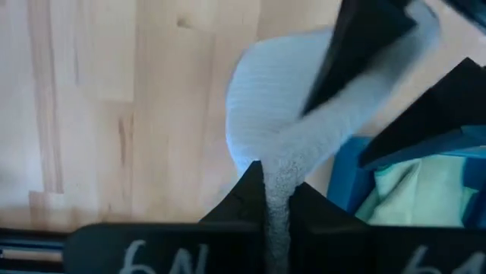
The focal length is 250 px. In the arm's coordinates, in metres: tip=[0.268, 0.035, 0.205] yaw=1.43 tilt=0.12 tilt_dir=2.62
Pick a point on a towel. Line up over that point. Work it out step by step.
Towel: at (275, 205)
Going straight down, the gripper lands at: (243, 109)
Offset right in the image ≈ -0.002 m
Offset up in the image ≈ 0.005 m, ignoring height (the point only appears below the landing spot because of the viewpoint)
Image right, in the arm's axes = (cos(yaw), sin(yaw)) = (cos(1.43), sin(1.43)) = (0.140, 0.990)
Image up, in the arm's axes = (-sin(yaw), cos(yaw)) = (-0.990, 0.140)
Move = offset right * image right + offset up * image up = -0.002 * (0.140, 0.990) + 0.005 * (-0.990, 0.140) = (-0.005, -0.001) m
New position = tip + move = (0.268, 0.035) + (-0.005, -0.001) = (0.263, 0.034) m
Distance to move = sqrt((-0.005)^2 + (-0.001)^2) = 0.005 m
Lined up already (within 0.02 m)? 0.005 < 0.02, so yes
